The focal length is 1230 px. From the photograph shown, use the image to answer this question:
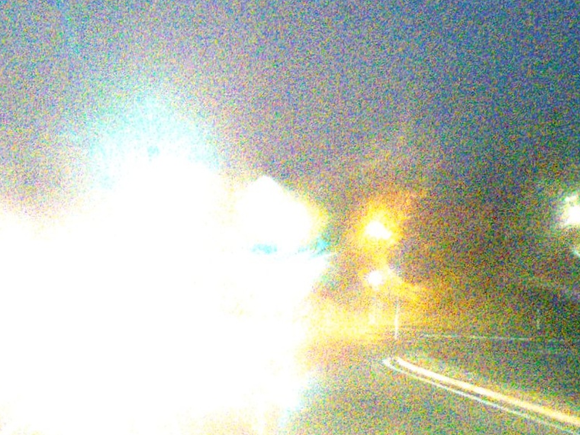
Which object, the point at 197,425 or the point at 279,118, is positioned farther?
the point at 279,118

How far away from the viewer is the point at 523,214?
116 ft

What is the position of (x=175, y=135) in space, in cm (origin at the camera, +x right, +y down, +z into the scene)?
(-409, -279, 4376)

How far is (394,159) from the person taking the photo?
43909 mm

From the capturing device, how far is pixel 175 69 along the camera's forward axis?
43.5 meters

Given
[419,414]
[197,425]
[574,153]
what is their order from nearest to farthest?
[197,425]
[419,414]
[574,153]

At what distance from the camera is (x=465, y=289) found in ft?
223

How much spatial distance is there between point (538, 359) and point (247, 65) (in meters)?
15.1

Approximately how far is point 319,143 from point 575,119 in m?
11.3

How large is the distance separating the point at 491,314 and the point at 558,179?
28.6 metres

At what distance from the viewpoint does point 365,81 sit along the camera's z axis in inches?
1724

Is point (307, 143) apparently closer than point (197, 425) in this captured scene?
No

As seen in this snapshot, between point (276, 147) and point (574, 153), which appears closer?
point (574, 153)

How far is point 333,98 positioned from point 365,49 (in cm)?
194

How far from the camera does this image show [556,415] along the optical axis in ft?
53.0

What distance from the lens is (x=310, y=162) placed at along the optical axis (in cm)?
4406

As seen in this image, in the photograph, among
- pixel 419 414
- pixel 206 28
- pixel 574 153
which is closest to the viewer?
pixel 419 414

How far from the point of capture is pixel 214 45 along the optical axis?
43.7m

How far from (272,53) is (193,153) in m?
4.34

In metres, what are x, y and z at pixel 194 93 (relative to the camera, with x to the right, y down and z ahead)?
(-3.38, -4.17, 43.75)

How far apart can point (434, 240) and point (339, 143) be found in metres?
20.6

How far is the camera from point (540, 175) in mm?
35279

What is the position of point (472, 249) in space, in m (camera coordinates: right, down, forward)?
(10.74, 1.79, 73.75)
